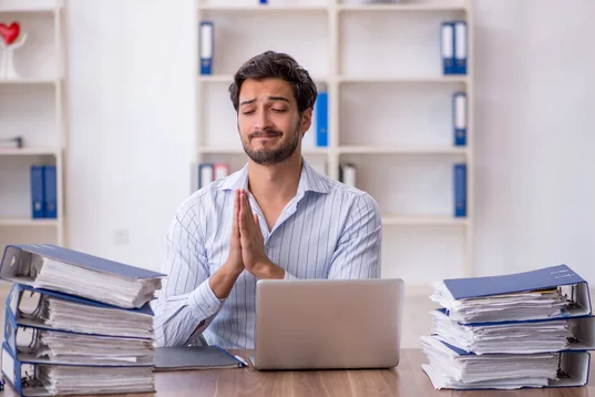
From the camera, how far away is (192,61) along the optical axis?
5.57 m

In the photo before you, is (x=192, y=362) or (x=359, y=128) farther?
(x=359, y=128)

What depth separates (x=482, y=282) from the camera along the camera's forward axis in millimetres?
1879

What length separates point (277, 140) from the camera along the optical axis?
2365 millimetres

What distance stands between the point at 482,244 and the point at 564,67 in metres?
1.16

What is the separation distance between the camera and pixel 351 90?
18.3ft

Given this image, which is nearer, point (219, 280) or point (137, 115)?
point (219, 280)

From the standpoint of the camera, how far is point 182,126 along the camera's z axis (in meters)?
5.58

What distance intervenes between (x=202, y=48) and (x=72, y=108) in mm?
881

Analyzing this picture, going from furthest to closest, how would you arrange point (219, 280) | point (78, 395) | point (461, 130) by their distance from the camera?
point (461, 130) → point (219, 280) → point (78, 395)

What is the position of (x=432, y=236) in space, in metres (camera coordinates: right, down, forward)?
(0.81, 0.23, 5.64)

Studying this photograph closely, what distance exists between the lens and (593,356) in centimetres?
205

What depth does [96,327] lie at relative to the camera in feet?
5.69

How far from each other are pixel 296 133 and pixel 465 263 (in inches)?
127

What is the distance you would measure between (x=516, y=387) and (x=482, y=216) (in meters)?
3.89

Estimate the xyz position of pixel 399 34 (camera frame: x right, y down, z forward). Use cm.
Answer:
(60, -97, 554)

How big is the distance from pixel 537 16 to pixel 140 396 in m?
4.40

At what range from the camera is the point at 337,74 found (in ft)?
17.6

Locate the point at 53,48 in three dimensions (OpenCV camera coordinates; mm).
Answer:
(-1441, -888, 5566)

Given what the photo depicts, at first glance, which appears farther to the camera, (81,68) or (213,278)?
(81,68)

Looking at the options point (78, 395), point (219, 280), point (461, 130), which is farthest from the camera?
point (461, 130)

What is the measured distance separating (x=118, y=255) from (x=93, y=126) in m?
0.78

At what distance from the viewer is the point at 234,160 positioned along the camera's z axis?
562 centimetres
